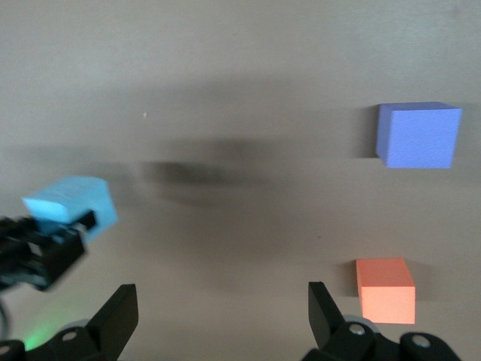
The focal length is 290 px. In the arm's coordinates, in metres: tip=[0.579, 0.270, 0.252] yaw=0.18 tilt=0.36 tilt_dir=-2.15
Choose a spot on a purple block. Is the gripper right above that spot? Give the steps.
Purple block: at (418, 135)
Where the gripper would land: (280, 158)
Error right in the picture ≈ 0.144 m
Error up in the picture ≈ 0.051 m
Picture right, in the arm's axes = (cos(yaw), sin(yaw)) = (cos(0.18), sin(0.18)) = (0.984, 0.179)
Picture up, in the arm's axes = (-sin(yaw), cos(yaw)) = (-0.179, 0.984)
Move = error right × picture right + error up × picture up = 0.144 × (0.984, 0.179) + 0.051 × (-0.179, 0.984) = (0.133, 0.076) m
Target = tip + move = (0.579, 0.270) + (0.133, 0.076) = (0.712, 0.346) m
Length of the move = √(0.133² + 0.076²) = 0.153 m
Lined up (within 0.02 m)? 0.153 ≥ 0.02, so no
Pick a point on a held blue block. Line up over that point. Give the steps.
Held blue block: at (71, 207)
Where the gripper would land: (280, 158)
Error right in the picture ≈ -0.209 m
Error up in the picture ≈ -0.026 m
Picture right, in the arm's axes = (cos(yaw), sin(yaw)) = (cos(0.18), sin(0.18)) = (0.984, 0.179)
Picture up, in the arm's axes = (-sin(yaw), cos(yaw)) = (-0.179, 0.984)
Move = error right × picture right + error up × picture up = -0.209 × (0.984, 0.179) + (-0.026) × (-0.179, 0.984) = (-0.201, -0.063) m
Target = tip + move = (0.579, 0.270) + (-0.201, -0.063) = (0.378, 0.207) m
Length of the move = √((-0.201)² + (-0.063)²) = 0.211 m
Lined up before the move (within 0.02 m)? 0.211 ≥ 0.02, so no
